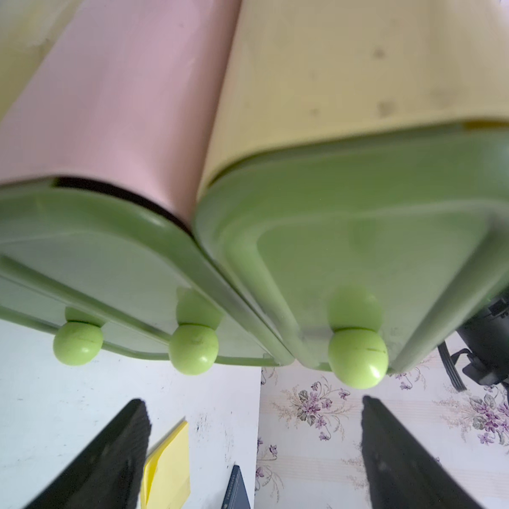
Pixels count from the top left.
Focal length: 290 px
The in-plane displacement between the gripper axis and the yellow sticky note at pixel 166,471 amounts to 9.7 cm to the left and 22.9 cm down.
The depth of the yellow sticky note at pixel 166,471 is 29.0 cm.
